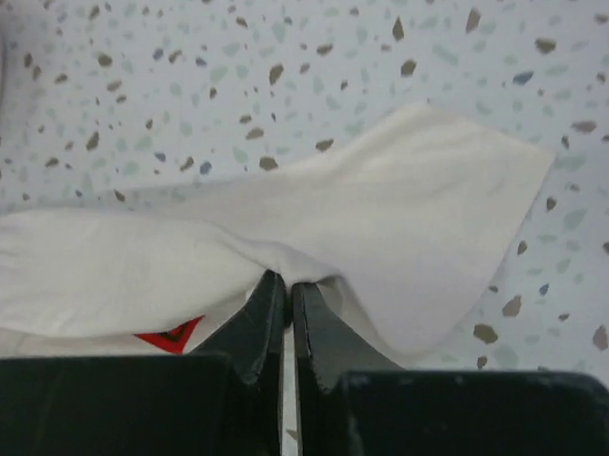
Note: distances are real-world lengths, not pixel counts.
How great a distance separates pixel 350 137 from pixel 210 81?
175mm

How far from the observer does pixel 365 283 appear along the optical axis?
425mm

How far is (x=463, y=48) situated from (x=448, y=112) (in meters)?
0.070

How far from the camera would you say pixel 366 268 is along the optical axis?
0.428 metres

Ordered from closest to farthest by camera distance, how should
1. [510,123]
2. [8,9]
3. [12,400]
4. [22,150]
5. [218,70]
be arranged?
1. [12,400]
2. [510,123]
3. [218,70]
4. [22,150]
5. [8,9]

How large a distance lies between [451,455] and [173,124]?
1.699 feet

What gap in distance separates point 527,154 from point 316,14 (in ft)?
0.871

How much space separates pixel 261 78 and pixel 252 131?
6.1 cm

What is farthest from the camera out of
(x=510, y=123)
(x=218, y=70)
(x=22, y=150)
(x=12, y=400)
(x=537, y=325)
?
(x=22, y=150)

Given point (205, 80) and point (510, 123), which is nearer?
point (510, 123)

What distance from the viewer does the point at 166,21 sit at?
1.735 feet

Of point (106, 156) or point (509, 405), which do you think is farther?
point (106, 156)

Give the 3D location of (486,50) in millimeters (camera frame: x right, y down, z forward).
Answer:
(181, -177, 451)

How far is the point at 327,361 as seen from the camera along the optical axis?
0.075 m

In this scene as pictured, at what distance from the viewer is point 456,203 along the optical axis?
429mm

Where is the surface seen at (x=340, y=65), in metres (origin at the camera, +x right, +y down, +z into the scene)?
(0.038, -0.172, 0.479)

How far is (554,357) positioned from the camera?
1.304ft

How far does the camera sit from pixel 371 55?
1.553ft

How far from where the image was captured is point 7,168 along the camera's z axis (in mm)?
540

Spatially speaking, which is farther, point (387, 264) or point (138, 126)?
point (138, 126)

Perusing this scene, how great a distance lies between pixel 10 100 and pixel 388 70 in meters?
0.465

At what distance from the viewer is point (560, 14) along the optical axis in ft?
1.454

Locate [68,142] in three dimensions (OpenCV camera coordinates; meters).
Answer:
(-0.281, -0.102, 0.529)
